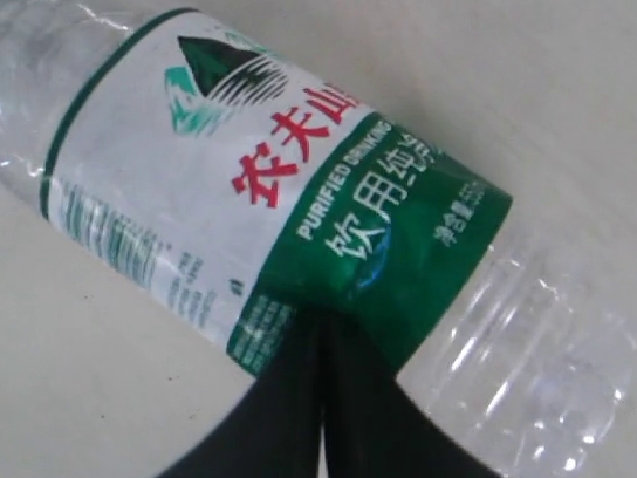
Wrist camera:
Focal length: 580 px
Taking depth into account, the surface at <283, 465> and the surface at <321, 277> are 4.3 cm apart.
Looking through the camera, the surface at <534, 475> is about 16.5 cm away.
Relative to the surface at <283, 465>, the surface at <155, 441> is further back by 14.8 cm.
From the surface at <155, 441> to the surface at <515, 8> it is 18.4 cm.
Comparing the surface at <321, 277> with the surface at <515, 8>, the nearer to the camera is the surface at <321, 277>.
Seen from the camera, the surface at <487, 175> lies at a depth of 14.6 cm.
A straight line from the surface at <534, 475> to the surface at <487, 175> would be 8.6 cm long.
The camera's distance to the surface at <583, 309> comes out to 14.7 cm.
